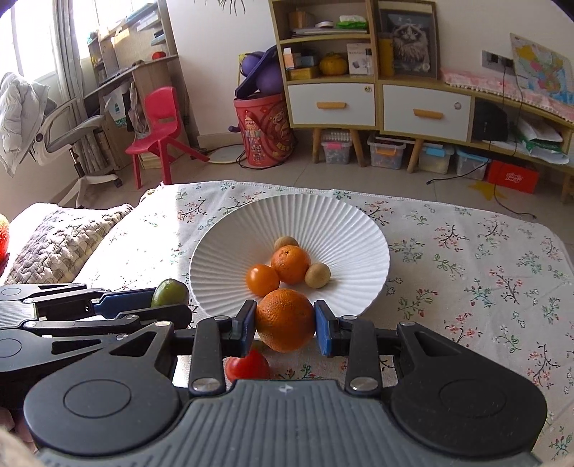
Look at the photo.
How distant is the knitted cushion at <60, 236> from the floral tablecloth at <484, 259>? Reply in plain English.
approx 0.681 m
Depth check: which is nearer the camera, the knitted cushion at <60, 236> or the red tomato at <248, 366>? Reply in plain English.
The red tomato, it seems.
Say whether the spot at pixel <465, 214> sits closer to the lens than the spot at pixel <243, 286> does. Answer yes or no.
No.
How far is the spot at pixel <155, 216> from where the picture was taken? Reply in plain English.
I'd estimate 0.430 m.
